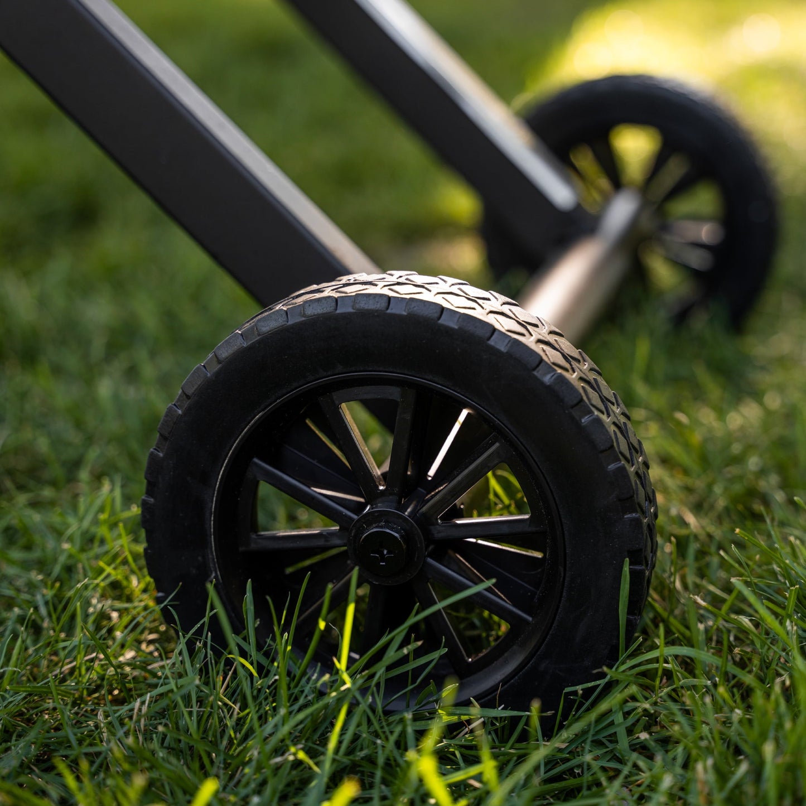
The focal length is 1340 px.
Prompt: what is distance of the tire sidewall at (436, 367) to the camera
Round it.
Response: 19 in

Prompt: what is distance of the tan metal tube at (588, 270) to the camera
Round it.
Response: 29 in

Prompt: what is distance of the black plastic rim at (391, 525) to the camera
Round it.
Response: 19 in

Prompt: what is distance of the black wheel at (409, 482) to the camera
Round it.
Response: 20 in

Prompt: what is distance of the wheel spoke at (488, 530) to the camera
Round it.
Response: 19 in

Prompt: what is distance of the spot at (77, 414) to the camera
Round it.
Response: 30 in

